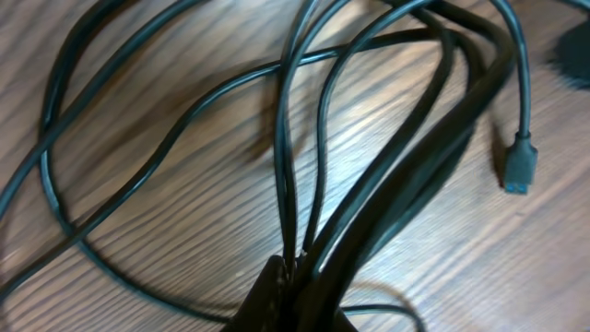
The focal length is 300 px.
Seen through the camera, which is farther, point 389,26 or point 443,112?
point 443,112

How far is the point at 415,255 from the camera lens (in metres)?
0.194

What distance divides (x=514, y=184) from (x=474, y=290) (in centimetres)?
9.0

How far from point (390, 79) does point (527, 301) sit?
227 mm

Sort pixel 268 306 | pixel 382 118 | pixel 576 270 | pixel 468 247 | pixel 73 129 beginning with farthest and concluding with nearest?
pixel 576 270
pixel 468 247
pixel 382 118
pixel 73 129
pixel 268 306

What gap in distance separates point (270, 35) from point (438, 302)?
21.3 cm

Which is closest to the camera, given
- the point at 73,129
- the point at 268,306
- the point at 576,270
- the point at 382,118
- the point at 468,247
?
the point at 268,306

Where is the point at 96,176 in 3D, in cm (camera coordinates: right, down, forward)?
(-9.1, 0.5, 13.6)

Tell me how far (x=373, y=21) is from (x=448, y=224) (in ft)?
0.433

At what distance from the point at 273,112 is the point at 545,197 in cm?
19.2

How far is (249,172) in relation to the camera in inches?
5.88

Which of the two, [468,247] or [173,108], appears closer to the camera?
[173,108]

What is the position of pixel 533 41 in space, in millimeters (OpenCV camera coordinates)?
(122, -64, 152)

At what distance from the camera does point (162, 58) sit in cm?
12.3

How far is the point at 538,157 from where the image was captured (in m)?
0.183

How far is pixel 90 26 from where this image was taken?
11.3cm

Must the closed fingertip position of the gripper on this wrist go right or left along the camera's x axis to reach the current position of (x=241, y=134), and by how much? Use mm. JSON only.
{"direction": "left", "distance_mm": 24}

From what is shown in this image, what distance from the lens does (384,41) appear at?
138 mm

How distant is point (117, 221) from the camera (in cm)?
14.6

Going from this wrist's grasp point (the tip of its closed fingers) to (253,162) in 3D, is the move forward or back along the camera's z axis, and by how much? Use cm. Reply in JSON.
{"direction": "forward", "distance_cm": 5.3}

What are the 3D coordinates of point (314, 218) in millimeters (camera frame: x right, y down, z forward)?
(10, 27, 160)

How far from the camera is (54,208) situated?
0.447 ft

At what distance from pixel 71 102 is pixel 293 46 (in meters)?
0.096

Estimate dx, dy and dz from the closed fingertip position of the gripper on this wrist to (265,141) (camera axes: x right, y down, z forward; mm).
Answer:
(-13, -46, 50)

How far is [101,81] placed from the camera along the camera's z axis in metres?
0.121

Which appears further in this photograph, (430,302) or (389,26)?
(430,302)

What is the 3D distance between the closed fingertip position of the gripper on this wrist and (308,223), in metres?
0.068
